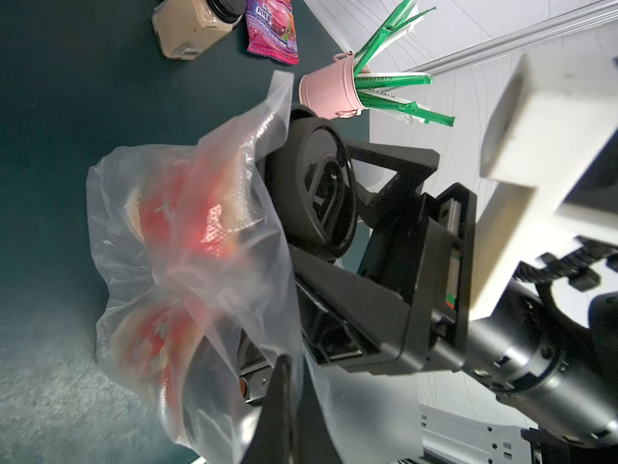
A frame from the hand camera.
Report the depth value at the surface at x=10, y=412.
That's 182mm.
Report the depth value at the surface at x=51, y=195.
That's 200mm.
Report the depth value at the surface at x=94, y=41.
That's 224mm.
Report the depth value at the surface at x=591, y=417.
That's 137mm.
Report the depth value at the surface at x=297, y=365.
That's 87mm.
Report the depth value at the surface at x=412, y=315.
That's 113mm.
